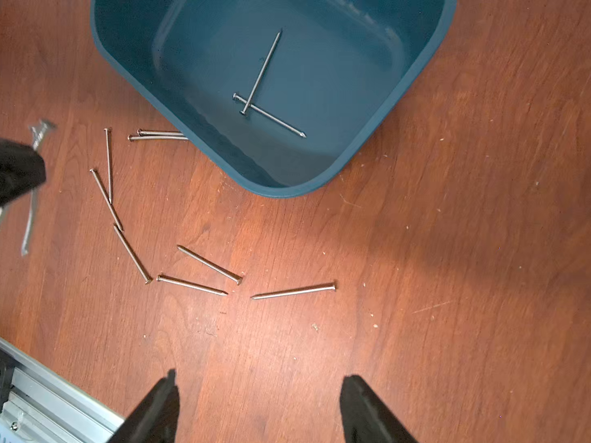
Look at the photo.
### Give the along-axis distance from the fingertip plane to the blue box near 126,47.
8.5 in

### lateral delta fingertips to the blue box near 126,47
left by 4.7 in

